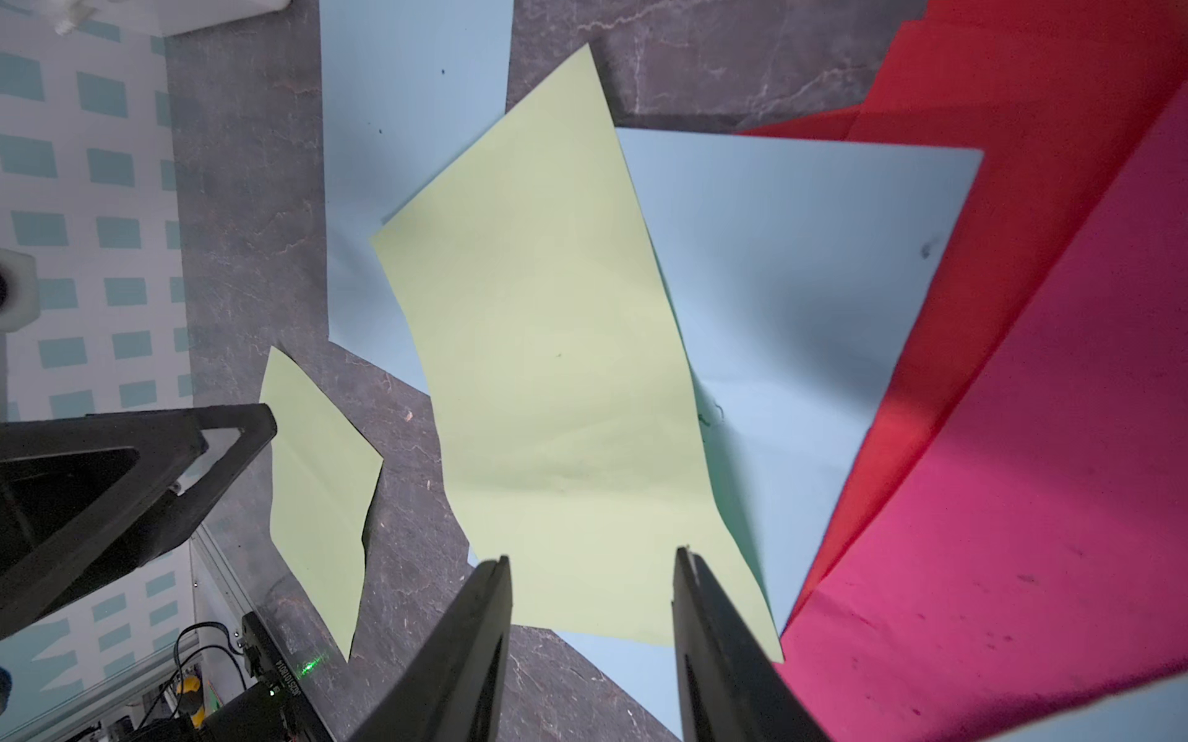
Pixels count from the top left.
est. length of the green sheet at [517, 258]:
21.4 centimetres
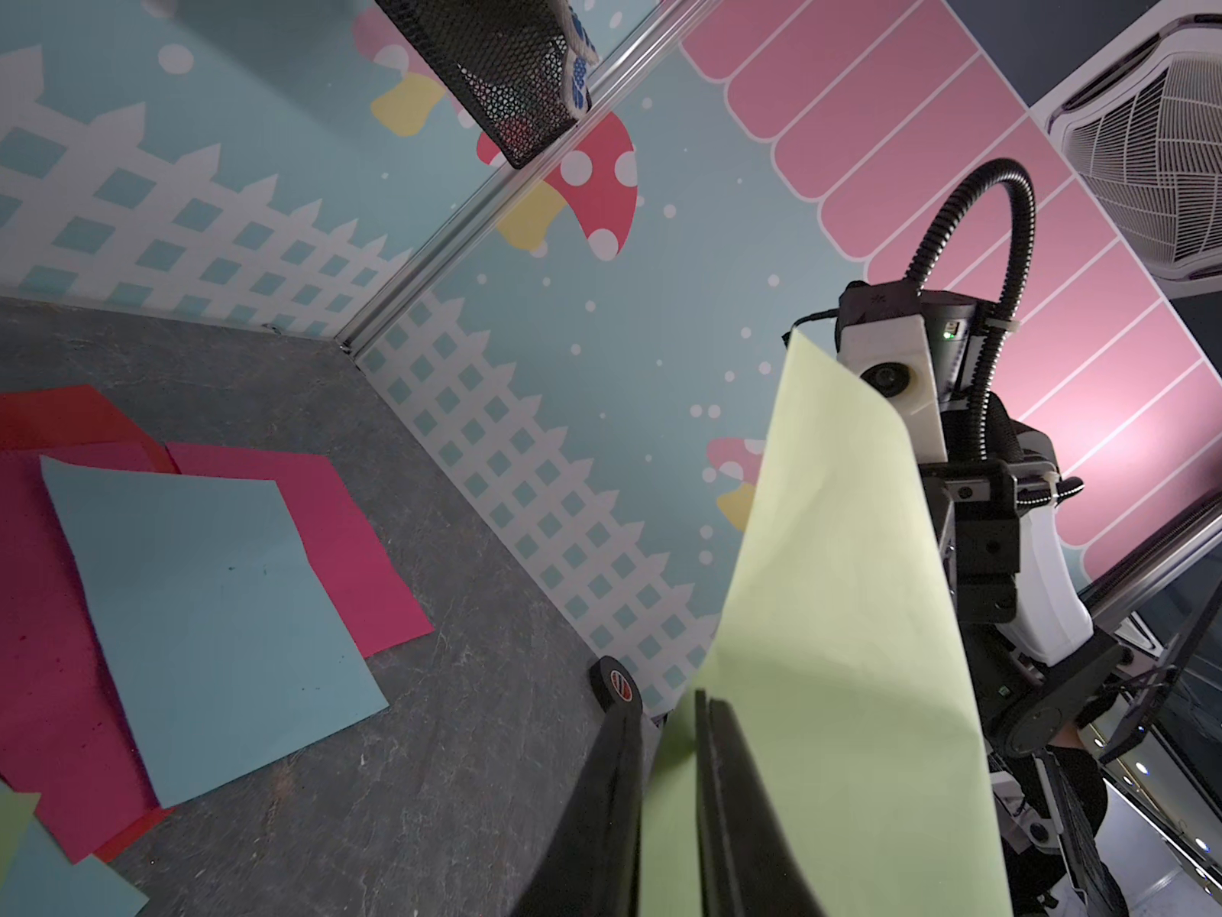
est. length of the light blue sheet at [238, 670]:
20.7 centimetres
